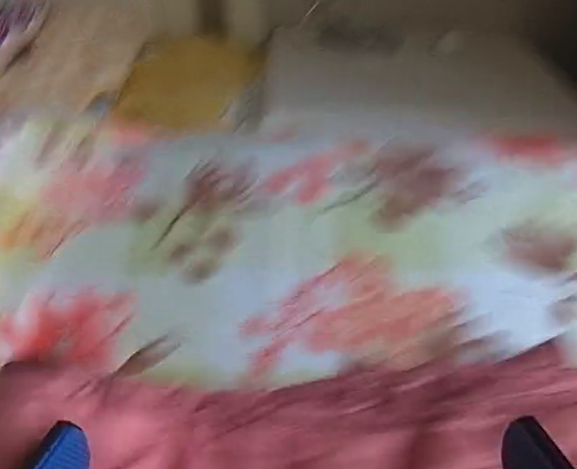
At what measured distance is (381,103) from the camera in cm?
67.9

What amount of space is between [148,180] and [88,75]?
0.49 m

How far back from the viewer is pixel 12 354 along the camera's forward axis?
8.12 inches

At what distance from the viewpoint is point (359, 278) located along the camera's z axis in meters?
0.24

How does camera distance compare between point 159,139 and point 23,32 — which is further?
point 23,32

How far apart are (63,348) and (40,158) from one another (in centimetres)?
14.8

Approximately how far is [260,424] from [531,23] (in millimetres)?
1042

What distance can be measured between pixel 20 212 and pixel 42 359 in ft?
0.34

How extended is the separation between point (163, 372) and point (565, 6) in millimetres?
1064

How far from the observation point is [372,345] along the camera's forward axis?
0.21 metres

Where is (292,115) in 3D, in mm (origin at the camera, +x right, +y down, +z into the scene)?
(5, -159, 657)

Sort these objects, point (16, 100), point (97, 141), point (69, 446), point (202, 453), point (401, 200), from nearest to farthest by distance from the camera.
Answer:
point (69, 446), point (202, 453), point (401, 200), point (97, 141), point (16, 100)

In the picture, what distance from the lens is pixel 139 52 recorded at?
0.84 metres

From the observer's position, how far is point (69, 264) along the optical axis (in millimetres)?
250

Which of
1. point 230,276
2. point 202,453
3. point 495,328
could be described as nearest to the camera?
point 202,453

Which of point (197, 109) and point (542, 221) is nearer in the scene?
point (542, 221)

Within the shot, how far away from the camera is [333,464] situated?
0.428 feet

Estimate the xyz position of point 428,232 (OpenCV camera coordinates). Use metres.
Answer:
(0.073, -0.002, 0.258)

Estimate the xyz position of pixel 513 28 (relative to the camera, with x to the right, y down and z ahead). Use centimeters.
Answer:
(45.9, -43.7, 90.6)

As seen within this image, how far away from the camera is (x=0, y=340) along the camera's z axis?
210 mm

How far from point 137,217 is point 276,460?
18.3 centimetres

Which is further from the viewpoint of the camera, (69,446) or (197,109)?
(197,109)

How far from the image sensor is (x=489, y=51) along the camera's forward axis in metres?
0.83
